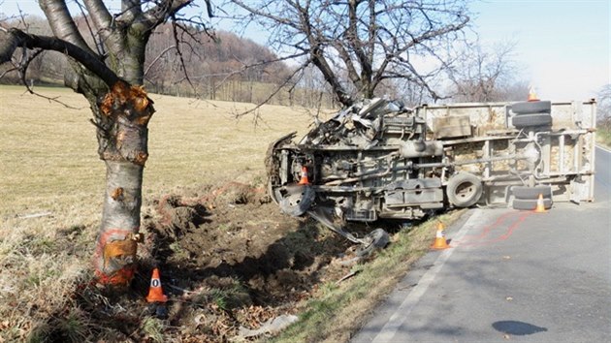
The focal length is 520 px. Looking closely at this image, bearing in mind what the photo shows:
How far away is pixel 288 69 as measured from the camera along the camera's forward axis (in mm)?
13305

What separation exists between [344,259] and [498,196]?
3465 millimetres

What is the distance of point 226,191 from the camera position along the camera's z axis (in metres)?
12.1

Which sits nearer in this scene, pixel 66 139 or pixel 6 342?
pixel 6 342

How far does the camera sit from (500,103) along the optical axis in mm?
10445

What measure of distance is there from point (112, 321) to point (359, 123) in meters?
6.18

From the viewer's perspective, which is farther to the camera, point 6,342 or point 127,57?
point 127,57

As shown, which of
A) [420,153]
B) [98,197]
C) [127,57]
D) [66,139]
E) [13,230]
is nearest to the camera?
[127,57]

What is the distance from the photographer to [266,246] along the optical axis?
899 centimetres

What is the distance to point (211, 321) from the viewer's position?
20.3ft

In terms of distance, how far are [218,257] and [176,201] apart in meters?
2.93

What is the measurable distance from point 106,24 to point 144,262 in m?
3.12

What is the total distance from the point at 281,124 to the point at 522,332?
136 ft

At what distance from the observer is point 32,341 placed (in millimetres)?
4801

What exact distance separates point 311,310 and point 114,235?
2.51 m

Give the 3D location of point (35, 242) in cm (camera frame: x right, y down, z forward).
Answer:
(-364, 96, 702)

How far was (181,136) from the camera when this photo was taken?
35375mm

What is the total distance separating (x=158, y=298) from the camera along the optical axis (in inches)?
241

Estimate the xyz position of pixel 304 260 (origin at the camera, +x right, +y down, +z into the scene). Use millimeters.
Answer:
(-26, 1566, 9203)

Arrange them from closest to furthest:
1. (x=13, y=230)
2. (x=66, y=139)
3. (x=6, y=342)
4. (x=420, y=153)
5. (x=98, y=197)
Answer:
(x=6, y=342) < (x=13, y=230) < (x=420, y=153) < (x=98, y=197) < (x=66, y=139)

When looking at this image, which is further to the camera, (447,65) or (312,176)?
(447,65)

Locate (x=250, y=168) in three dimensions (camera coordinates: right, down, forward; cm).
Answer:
(-196, -12, 1861)

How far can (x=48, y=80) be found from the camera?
665 centimetres
